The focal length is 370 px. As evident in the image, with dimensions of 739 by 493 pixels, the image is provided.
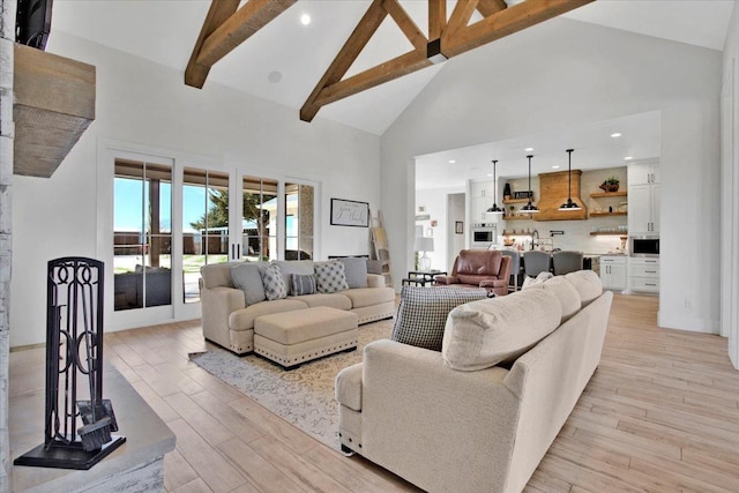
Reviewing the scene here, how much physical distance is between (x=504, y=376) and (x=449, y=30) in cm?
437

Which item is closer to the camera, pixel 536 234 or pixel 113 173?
pixel 113 173

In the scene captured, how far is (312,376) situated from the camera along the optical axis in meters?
2.95

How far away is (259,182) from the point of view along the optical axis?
5.82 metres

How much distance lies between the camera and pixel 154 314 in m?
4.73

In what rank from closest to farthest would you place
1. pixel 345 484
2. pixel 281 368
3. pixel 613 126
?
pixel 345 484 < pixel 281 368 < pixel 613 126

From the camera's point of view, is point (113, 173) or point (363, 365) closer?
point (363, 365)

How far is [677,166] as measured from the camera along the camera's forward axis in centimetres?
459

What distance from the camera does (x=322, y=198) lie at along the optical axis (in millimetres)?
6652

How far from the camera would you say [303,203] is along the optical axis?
6430mm

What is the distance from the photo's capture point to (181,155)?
194 inches

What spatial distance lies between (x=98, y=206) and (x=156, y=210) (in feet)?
2.04

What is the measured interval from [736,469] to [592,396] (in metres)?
0.83

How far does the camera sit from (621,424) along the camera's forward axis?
225cm

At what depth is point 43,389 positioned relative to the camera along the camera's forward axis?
1536 millimetres

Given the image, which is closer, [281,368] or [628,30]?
[281,368]

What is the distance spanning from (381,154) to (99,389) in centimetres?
706

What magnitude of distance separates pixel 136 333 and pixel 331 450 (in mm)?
3451

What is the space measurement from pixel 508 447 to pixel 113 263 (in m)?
4.75

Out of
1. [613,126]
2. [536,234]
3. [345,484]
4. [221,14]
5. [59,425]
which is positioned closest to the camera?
[59,425]

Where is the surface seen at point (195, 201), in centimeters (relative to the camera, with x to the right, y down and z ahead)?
(-239, -62, 511)

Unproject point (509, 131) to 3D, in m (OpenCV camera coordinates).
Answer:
(2.22, -1.83, 5.88)

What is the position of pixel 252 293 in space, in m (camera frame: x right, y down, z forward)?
(-1.22, 0.49, 3.85)
